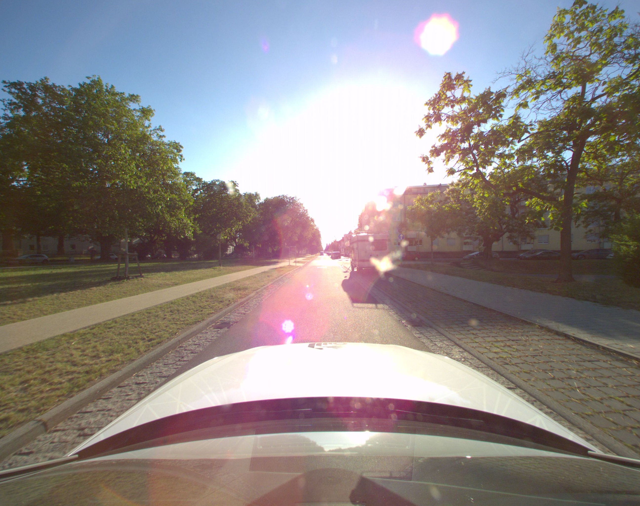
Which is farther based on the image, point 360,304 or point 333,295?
point 333,295

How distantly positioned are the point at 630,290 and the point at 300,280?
1169cm

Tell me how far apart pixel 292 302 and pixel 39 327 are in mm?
5278

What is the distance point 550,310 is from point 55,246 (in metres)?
89.9

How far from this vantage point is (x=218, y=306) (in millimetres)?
6811

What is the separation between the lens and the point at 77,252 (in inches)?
2346

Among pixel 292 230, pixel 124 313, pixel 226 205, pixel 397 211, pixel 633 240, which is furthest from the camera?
pixel 397 211

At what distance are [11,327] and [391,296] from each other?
9.03m

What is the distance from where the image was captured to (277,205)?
4458 centimetres

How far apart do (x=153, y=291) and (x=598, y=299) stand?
13.8 m

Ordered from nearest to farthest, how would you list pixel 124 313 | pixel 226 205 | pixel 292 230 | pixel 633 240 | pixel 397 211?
pixel 124 313, pixel 633 240, pixel 226 205, pixel 292 230, pixel 397 211

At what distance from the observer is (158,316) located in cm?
560

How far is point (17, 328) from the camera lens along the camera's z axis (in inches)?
176

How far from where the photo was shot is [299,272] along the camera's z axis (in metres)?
18.3

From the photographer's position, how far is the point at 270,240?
38.6 metres

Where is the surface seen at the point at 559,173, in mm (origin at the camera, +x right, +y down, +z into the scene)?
(8752, -2863, 8907)

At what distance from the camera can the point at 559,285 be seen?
7886 millimetres

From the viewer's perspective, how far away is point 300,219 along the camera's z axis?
4942 centimetres

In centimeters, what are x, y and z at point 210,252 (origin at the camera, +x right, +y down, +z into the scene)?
(-1957, 19, 4105)

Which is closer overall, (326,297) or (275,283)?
(326,297)

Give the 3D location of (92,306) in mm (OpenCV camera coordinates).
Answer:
(-6050, 1413, 6253)

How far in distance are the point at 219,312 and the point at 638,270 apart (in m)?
13.2

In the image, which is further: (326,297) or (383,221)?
(383,221)
